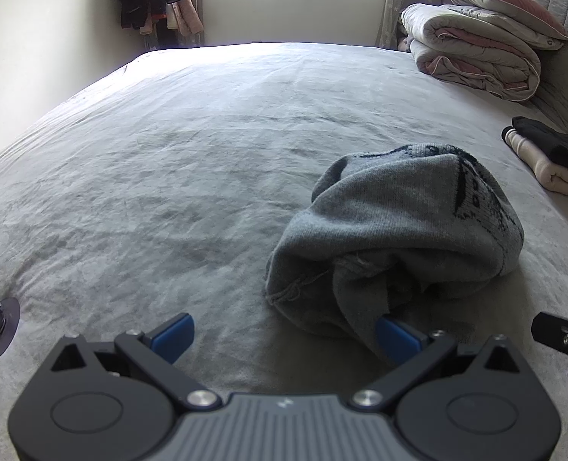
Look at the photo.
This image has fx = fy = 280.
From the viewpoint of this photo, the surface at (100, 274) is 22.2 cm away.
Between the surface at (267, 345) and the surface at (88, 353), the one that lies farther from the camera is the surface at (267, 345).
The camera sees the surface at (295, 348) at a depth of 17.9 cm.
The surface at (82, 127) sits 53.5 cm from the camera.
